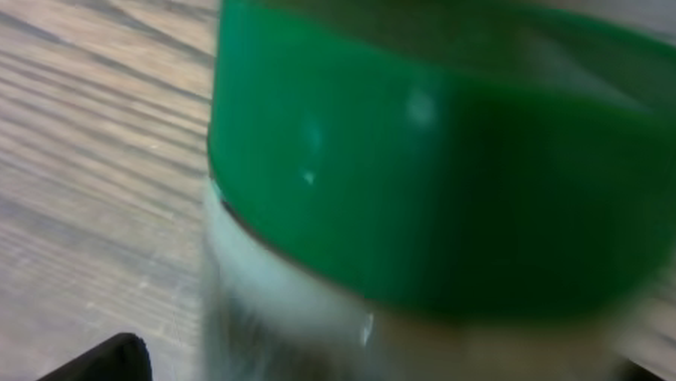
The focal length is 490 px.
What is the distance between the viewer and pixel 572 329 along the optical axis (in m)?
0.109

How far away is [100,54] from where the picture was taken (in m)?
0.123

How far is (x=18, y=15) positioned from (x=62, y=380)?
3.83 inches

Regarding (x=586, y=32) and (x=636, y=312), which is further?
(x=636, y=312)

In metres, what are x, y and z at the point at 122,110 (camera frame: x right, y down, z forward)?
(-0.056, -0.021, 0.129)

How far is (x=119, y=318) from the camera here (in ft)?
0.548

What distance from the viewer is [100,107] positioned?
0.130 meters

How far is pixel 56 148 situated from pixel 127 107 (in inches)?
1.21

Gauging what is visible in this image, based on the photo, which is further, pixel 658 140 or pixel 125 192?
pixel 125 192

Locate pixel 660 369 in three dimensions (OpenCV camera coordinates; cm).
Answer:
(7.8, 4.3, 11.4)

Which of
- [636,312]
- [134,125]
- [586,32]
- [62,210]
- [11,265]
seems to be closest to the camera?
[586,32]

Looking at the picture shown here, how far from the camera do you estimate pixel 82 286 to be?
166mm

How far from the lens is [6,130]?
145 millimetres

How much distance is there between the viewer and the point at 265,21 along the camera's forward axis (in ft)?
0.330

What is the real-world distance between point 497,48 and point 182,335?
5.10 inches

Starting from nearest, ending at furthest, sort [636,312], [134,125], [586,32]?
1. [586,32]
2. [636,312]
3. [134,125]

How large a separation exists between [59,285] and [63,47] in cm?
8.5

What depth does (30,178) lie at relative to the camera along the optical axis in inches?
5.91

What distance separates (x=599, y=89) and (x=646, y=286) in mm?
49

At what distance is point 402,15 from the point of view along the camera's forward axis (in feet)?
0.305

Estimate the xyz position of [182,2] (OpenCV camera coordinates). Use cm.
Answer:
(-3.5, -4.2, 11.0)

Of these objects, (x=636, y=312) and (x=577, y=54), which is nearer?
(x=577, y=54)
